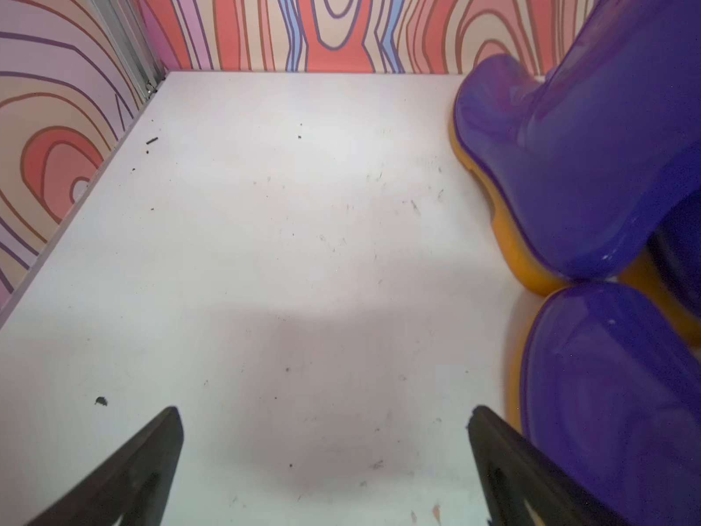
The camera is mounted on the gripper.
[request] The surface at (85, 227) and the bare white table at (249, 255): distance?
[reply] 15.5 centimeters
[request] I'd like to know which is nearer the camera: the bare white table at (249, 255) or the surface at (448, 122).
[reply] the bare white table at (249, 255)
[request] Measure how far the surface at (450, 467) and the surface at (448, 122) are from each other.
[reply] 29.8 centimeters
